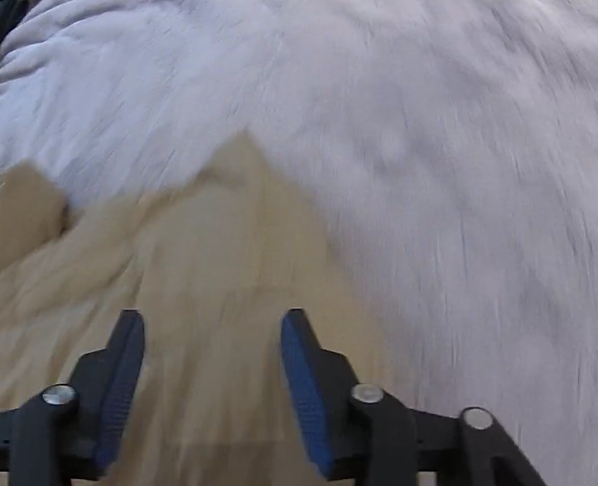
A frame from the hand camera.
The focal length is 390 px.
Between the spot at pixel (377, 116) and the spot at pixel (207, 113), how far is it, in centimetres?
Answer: roughly 12.6 cm
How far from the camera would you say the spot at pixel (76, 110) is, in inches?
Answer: roughly 13.3 in
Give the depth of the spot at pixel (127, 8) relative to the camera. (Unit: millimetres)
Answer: roughly 380 mm
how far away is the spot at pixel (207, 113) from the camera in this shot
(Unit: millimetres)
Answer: roughly 265 mm
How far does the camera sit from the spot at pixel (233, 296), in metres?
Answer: roughly 0.158 m
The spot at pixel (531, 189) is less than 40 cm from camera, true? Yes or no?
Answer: yes
